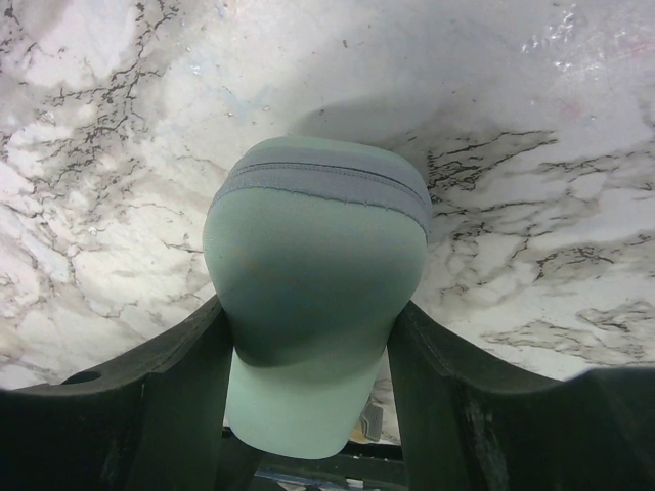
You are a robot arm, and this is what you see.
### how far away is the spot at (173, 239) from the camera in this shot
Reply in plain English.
The spot at (173, 239) sits 8.3 in from the camera.

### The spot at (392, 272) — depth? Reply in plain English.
Relative to the camera, the spot at (392, 272) sits at a depth of 4.3 in.

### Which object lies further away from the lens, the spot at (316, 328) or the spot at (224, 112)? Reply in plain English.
Seen from the camera, of the spot at (316, 328) and the spot at (224, 112) the further one is the spot at (224, 112).

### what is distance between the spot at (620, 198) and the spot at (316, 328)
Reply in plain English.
In the real scene, the spot at (620, 198) and the spot at (316, 328) are separated by 4.2 in, point to point.

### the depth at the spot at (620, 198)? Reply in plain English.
In camera coordinates, the spot at (620, 198) has a depth of 5.0 in.

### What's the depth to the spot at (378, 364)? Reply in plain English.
Along the camera's viewing axis, the spot at (378, 364) is 5.9 in out.

